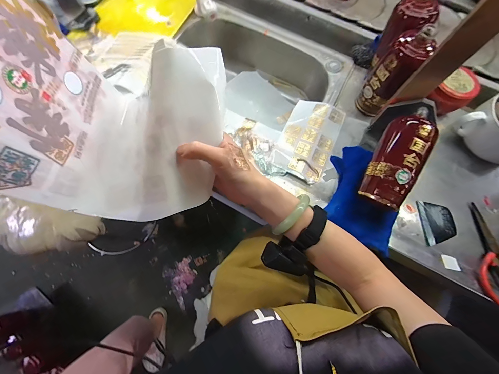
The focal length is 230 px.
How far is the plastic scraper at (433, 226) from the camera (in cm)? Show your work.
Opposite edges: (418, 200), (429, 246)
Physical span ≈ 9.8 cm
Apparent span = √((429 − 418)² + (246 − 200)²) = 47 px
Depth = focal length × physical span ÷ apparent span = 230 × 9.8 ÷ 47 = 48.0 cm
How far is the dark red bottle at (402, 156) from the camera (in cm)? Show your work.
Opposite edges: (421, 114), (376, 203)
Physical span ≈ 17.8 cm
Apparent span = √((421 − 376)² + (203 − 114)²) = 100 px
Depth = focal length × physical span ÷ apparent span = 230 × 17.8 ÷ 100 = 40.9 cm
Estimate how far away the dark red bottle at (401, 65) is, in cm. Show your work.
Opposite edges: (434, 25), (356, 108)
Physical span ≈ 23.6 cm
Apparent span = √((434 − 356)² + (108 − 25)²) = 114 px
Depth = focal length × physical span ÷ apparent span = 230 × 23.6 ÷ 114 = 47.6 cm
